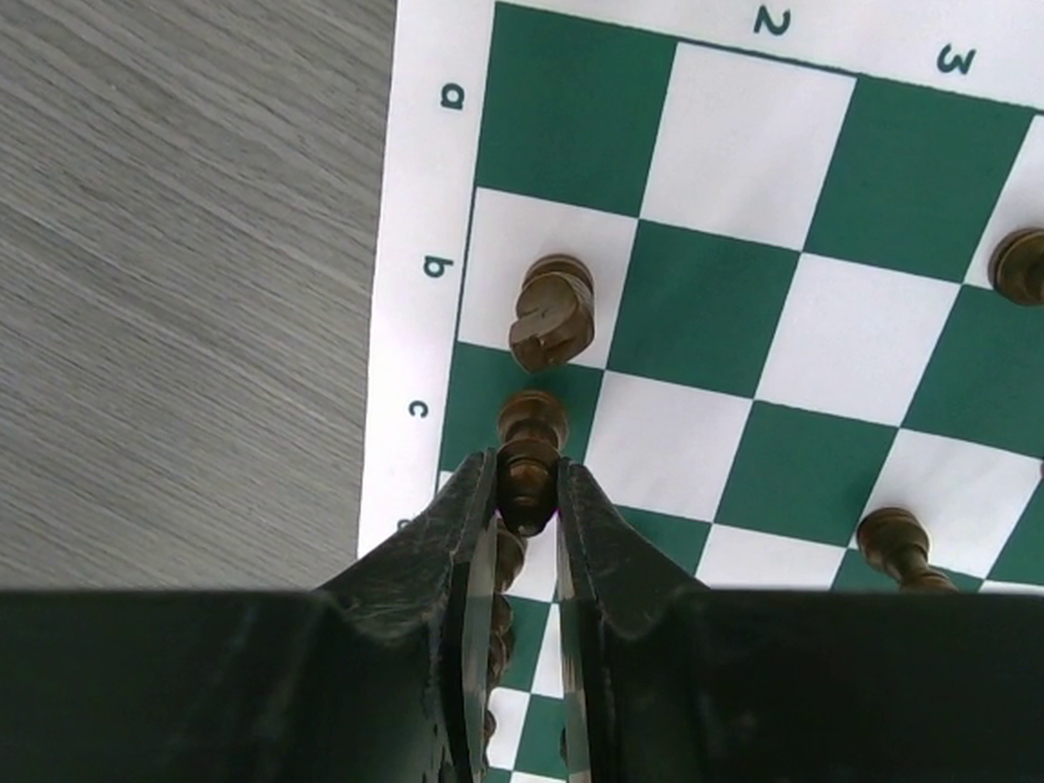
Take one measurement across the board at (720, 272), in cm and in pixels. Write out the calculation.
Actual span ~ 14.0 cm
Edges: (379, 243), (999, 296)
Apparent span = sqrt((999 - 379)**2 + (296 - 243)**2) = 622 px
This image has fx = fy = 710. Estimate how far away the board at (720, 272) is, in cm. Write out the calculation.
Depth = focal length * actual span / apparent span = 710 * 14.0 / 622 = 16.0 cm
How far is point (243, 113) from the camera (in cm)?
15.4
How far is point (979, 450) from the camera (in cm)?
17.3
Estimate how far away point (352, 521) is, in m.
0.198
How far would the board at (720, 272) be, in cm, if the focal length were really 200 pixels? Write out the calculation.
Depth = focal length * actual span / apparent span = 200 * 14.0 / 622 = 4.5 cm
